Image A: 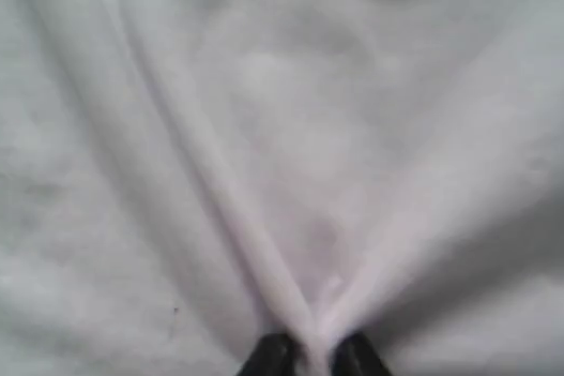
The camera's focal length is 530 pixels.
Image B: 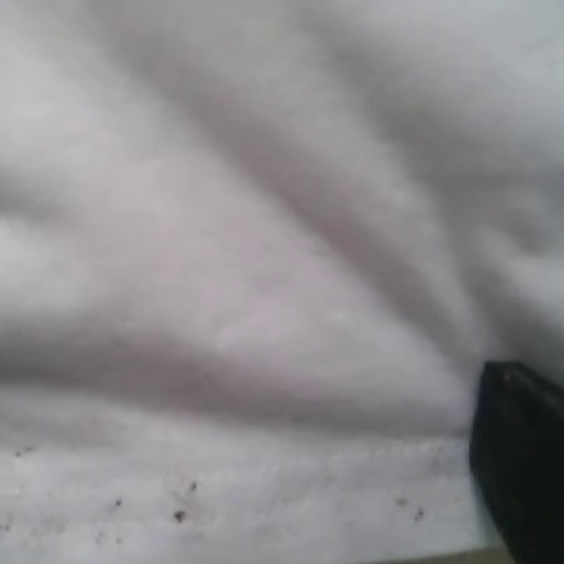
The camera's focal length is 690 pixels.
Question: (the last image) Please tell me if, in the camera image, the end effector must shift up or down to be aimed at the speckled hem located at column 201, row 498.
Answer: down

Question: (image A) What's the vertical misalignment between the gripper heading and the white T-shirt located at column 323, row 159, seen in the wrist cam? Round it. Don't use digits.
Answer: up by five centimetres

